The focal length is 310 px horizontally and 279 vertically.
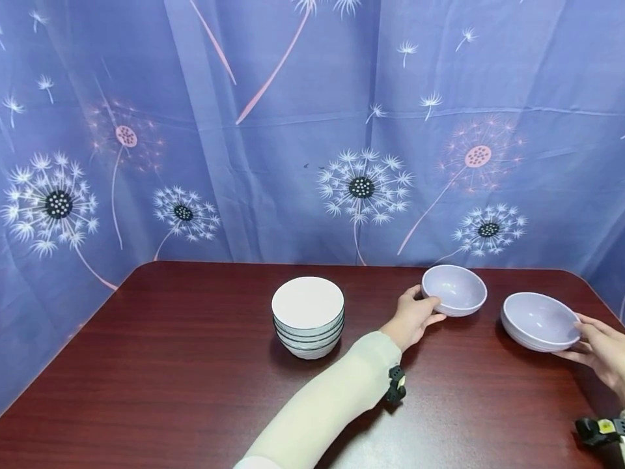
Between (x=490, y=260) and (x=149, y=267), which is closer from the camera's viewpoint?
(x=490, y=260)

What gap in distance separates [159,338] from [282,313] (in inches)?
10.53

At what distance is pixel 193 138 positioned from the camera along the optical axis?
549 millimetres

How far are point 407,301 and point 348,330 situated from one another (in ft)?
0.42

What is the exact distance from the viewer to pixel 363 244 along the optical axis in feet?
2.17

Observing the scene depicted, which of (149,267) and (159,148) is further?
(149,267)

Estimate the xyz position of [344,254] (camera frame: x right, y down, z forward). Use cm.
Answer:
(7.3, 4.9, 69.2)

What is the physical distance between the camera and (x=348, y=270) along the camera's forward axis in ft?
2.38

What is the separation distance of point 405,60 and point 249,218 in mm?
416

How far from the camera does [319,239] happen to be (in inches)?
26.52

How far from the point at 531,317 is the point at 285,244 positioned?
496mm

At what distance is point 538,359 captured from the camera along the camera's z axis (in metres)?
0.48

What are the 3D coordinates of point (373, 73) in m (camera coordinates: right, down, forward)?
(0.090, -0.263, 0.449)

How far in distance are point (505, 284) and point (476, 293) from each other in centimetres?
15.5

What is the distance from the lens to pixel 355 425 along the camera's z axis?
437 millimetres

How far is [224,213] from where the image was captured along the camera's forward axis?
25.53 inches

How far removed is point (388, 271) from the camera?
713mm

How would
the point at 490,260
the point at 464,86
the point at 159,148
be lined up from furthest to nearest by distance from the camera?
the point at 490,260 > the point at 159,148 > the point at 464,86

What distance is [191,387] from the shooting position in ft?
1.61

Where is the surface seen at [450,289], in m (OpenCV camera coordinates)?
(0.260, 0.117, 0.567)

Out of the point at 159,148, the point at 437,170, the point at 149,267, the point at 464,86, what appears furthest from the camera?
the point at 149,267

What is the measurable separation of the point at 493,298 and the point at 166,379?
2.019 feet
